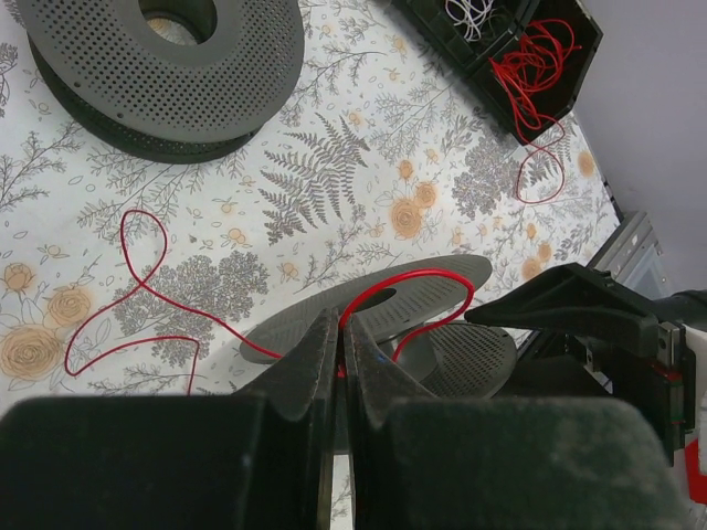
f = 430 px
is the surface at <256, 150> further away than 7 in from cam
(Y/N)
Y
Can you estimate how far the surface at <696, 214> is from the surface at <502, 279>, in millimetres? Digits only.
386
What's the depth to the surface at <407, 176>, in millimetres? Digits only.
493
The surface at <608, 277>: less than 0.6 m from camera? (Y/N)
Y
